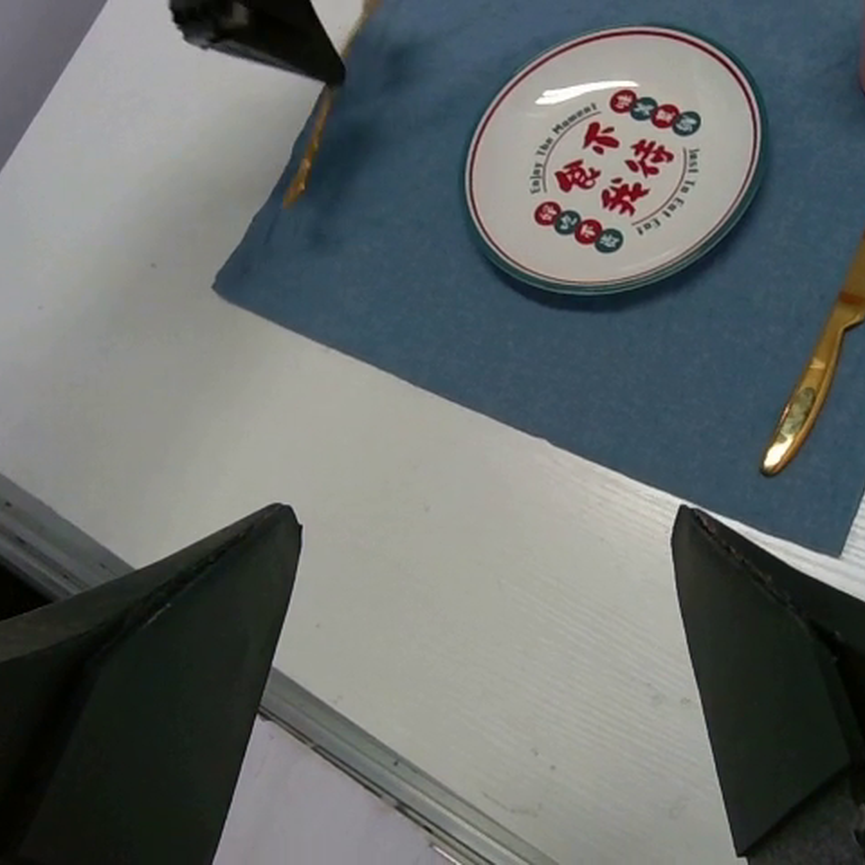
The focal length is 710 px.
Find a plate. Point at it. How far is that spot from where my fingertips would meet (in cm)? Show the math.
Where the fingertips would meet: at (484, 522), depth ≈ 14.9 cm
Plate: at (617, 157), depth ≈ 47.1 cm
Forward = object depth - fingertip depth = 47.1 - 14.9 = 32.2 cm
Right of the fingertips ≈ 7.5 cm
Down from the fingertips ≈ -20.8 cm
Total distance = sqrt(forward^2 + right^2 + down^2) = sqrt(32.2^2 + 7.5^2 + (-20.8)^2) = 39.1 cm
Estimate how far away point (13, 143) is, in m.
0.722
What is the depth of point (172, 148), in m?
0.612
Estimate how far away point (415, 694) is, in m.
0.419
